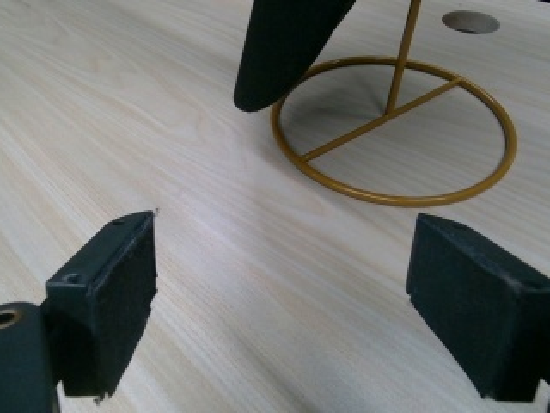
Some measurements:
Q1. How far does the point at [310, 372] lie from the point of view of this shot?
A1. The z-distance from the camera to the point at [310, 372] is 157 millimeters.

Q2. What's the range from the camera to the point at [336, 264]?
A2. The point at [336, 264] sits 191 millimeters from the camera.

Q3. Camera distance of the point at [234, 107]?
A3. The z-distance from the camera to the point at [234, 107] is 277 millimeters.

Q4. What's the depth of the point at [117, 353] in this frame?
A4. Seen from the camera, the point at [117, 353] lies at a depth of 71 millimeters.

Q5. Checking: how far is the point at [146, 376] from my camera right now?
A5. Relative to the camera, the point at [146, 376] sits at a depth of 153 millimeters.

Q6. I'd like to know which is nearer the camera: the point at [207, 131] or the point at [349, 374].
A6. Between the point at [349, 374] and the point at [207, 131], the nearer to the camera turns out to be the point at [349, 374].

